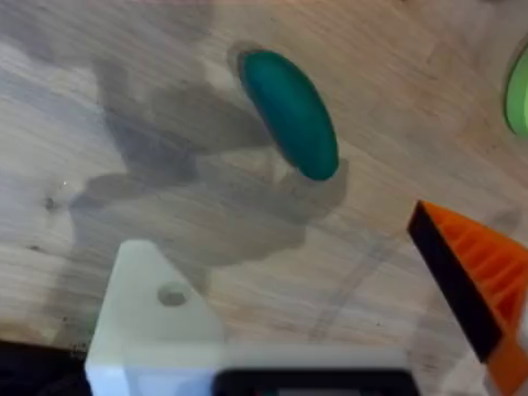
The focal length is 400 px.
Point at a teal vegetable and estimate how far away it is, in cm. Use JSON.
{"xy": [282, 89], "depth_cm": 21.8}
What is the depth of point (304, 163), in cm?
24.4
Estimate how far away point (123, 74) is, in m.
0.210
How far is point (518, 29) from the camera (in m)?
0.301
